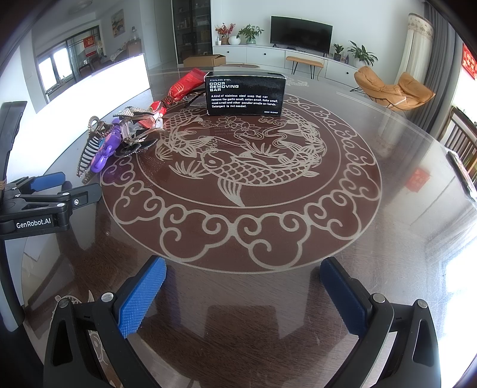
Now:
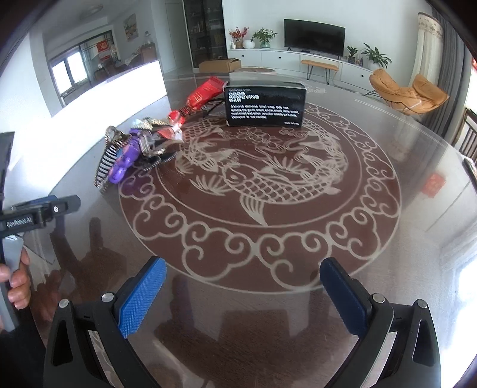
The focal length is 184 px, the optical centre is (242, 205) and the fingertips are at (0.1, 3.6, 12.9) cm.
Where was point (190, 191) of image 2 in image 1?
[169, 176]
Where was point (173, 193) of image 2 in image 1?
[152, 179]
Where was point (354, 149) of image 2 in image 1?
[333, 137]
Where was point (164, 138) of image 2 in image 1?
[146, 128]
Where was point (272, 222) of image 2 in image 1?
[250, 203]
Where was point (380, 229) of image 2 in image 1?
[360, 211]
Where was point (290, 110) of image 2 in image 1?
[269, 100]
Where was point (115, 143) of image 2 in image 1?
[97, 133]
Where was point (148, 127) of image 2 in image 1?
[129, 114]
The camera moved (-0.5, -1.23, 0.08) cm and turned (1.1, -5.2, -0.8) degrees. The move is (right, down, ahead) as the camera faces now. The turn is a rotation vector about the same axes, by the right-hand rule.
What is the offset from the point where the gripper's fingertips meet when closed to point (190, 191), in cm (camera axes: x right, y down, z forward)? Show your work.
Match in image 1: (169, 176)
Lens distortion: too large to triangulate
Depth by eye ≈ 17.6 cm
Right of the camera = (x - centre x) × depth / focal length = (190 - 242) × 17.6 / 184 = -5.0 cm
Down from the camera = (y - centre y) × depth / focal length = (191 - 205) × 17.6 / 184 = -1.3 cm
Offset = (right, down, depth) - fingertips = (-5.0, -1.3, 17.6) - (0.1, 3.6, 12.9) = (-5.1, -4.9, 4.7) cm
Would closing now pinch that exact spot? no
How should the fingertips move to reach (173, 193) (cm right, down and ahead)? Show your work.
Match in image 1: (152, 179)
Lens distortion: too large to triangulate
Depth by eye ≈ 17.6 cm
Right of the camera ≈ -6.9 cm
Down from the camera ≈ -1.2 cm
Offset = (right, down, depth) - fingertips = (-6.9, -1.2, 17.6) - (0.1, 3.6, 12.9) = (-7.0, -4.8, 4.7) cm
Would closing now pinch that exact spot? no
